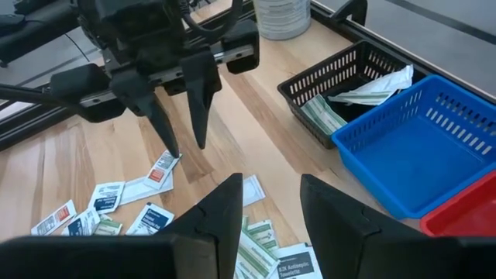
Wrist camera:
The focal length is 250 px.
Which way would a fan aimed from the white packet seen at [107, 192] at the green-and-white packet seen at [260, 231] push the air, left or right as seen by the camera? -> Right
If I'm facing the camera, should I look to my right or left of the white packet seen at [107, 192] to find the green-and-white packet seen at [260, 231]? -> Left
